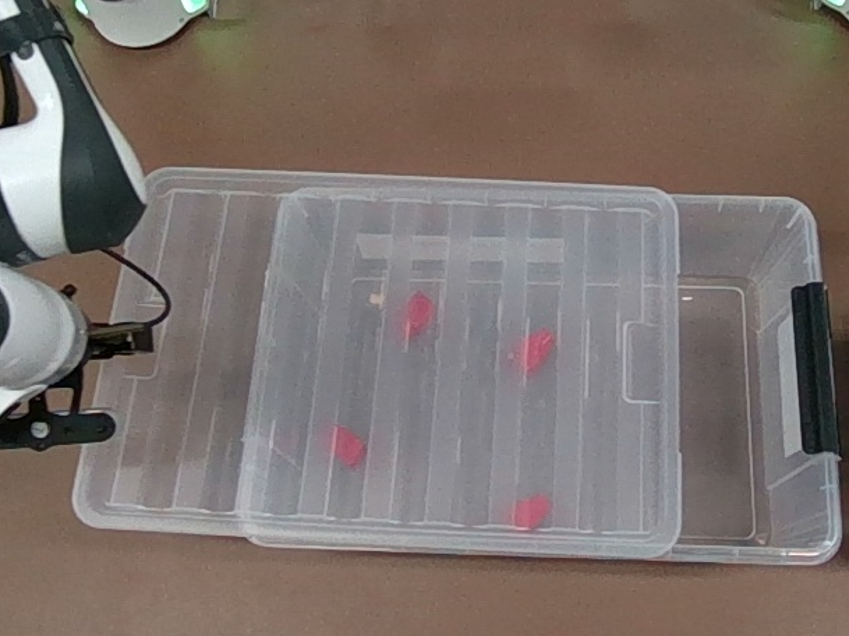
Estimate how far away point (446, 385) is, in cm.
93.3
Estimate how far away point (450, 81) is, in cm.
126.6
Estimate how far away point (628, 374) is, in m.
0.927
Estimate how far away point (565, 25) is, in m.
1.291
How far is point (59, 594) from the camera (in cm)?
104.4
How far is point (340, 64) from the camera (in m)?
1.292
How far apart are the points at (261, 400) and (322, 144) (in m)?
0.462
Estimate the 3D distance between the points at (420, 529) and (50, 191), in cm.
45.1
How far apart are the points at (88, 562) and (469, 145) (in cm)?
70.9
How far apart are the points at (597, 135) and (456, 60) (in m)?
0.229
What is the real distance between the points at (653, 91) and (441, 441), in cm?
63.3
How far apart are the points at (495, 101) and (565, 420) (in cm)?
53.6
